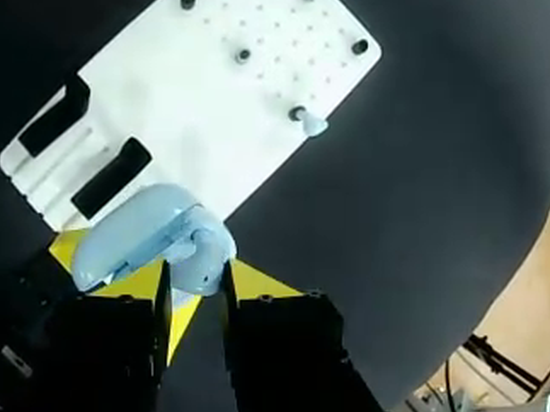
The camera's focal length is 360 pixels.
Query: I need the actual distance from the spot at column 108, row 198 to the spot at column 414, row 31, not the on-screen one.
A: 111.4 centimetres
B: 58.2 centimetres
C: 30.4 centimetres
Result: C
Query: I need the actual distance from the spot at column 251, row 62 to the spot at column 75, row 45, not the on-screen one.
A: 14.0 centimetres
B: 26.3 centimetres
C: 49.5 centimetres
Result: A
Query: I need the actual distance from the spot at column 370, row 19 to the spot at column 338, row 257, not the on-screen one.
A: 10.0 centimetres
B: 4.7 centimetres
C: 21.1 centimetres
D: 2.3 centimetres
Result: C
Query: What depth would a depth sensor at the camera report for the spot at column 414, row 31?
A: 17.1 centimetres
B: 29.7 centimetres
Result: B
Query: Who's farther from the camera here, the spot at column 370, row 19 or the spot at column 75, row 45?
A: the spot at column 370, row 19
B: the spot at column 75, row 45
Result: A
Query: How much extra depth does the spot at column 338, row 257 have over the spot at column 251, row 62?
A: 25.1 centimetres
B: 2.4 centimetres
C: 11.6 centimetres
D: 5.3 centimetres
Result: D
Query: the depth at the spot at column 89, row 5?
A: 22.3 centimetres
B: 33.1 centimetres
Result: A
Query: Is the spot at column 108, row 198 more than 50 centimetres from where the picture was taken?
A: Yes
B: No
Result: B
